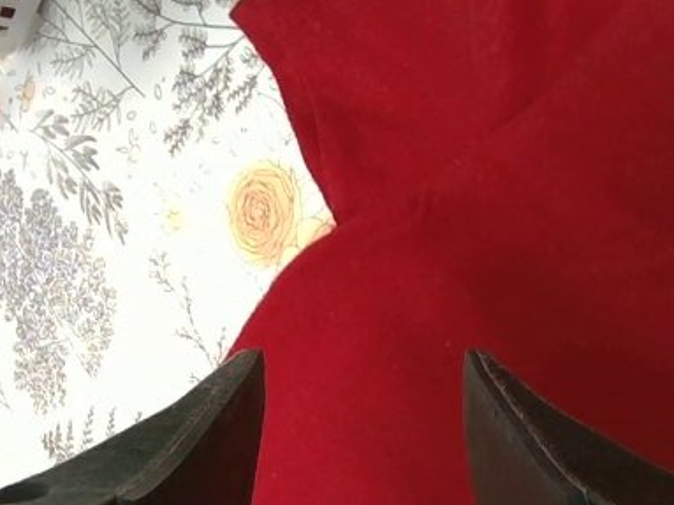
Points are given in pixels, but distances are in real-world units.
The vector from point (90, 486) to point (384, 417) has a length of 14.6 centimeters.
With point (90, 486) set to zero depth, point (504, 361) sits at 11.3 centimeters.
In camera coordinates, point (546, 43) has a depth of 18.3 centimeters.
Point (549, 48) appears at a camera distance of 18.2 centimeters.
The camera sees point (606, 461) at a depth of 8.3 centimeters.
Measured from the camera, point (384, 417) is 21.4 centimeters away.
